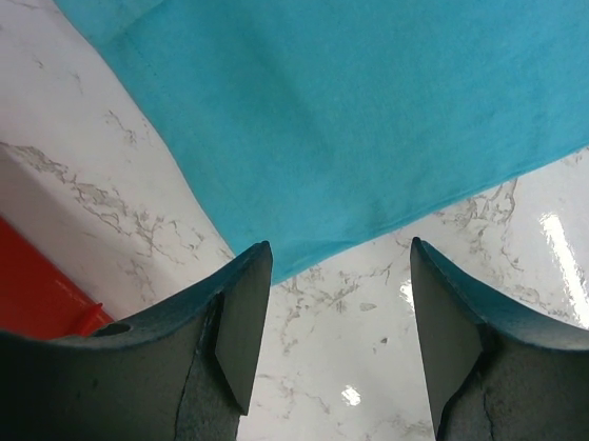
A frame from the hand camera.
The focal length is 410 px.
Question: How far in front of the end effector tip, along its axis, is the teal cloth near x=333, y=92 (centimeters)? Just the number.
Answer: 8.2

